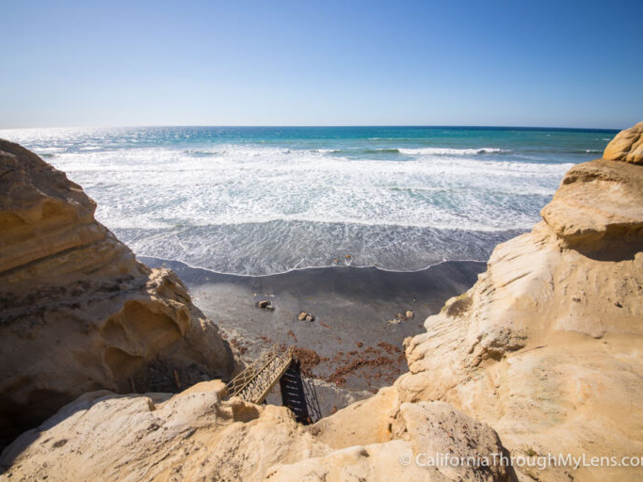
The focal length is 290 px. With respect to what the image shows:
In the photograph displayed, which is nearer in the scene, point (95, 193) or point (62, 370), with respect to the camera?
point (62, 370)

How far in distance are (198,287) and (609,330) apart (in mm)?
10583

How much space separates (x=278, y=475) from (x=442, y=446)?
147 centimetres

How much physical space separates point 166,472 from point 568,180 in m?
7.75

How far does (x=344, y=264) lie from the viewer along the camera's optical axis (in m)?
12.0

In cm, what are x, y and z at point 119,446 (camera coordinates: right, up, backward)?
(-224, -227, -311)

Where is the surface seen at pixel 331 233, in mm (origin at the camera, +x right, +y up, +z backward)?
(473, 351, -14478)

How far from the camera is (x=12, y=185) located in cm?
438

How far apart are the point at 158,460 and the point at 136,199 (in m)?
20.2

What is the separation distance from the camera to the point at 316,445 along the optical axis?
331 centimetres

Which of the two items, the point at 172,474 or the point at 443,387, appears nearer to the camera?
the point at 172,474

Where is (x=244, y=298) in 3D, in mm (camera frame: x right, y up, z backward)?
(-2705, -2010, -10030)

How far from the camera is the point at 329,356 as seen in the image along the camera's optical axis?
26.5ft

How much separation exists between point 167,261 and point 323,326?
287 inches

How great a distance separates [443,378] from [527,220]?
14.6 metres

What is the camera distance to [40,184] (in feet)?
16.2

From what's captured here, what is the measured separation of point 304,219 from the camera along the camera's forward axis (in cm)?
1608

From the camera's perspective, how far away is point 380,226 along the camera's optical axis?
15.3 m

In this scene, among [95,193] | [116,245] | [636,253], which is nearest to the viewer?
[636,253]

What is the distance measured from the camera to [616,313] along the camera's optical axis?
441 cm

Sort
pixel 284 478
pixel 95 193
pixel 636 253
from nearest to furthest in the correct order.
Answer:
pixel 284 478 < pixel 636 253 < pixel 95 193

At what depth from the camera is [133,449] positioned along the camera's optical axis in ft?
10.1

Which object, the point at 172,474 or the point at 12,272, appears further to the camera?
the point at 12,272
